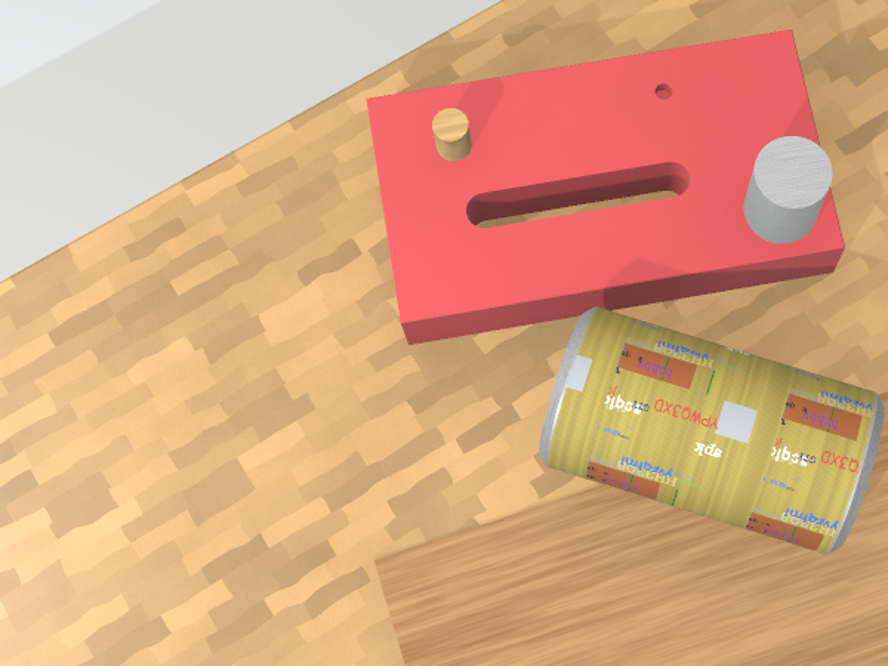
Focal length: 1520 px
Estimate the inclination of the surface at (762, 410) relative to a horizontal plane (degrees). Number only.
8
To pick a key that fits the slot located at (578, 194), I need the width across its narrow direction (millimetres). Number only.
16
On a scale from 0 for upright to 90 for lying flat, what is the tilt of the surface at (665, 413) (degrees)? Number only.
77
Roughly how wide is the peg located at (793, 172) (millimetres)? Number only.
30
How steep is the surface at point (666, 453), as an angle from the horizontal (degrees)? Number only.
39
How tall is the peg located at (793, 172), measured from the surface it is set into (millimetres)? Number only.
38
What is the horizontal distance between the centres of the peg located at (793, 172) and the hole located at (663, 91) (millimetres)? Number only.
71
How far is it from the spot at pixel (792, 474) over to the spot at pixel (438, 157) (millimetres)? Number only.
200
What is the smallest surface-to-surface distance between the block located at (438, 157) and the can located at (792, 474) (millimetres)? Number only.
10
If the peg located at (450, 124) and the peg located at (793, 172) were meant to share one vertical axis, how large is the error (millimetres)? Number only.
138
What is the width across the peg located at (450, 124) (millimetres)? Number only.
15
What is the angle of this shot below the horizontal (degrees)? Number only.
72
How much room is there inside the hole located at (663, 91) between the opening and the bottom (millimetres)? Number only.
6
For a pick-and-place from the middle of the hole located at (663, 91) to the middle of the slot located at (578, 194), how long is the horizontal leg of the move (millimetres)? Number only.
59
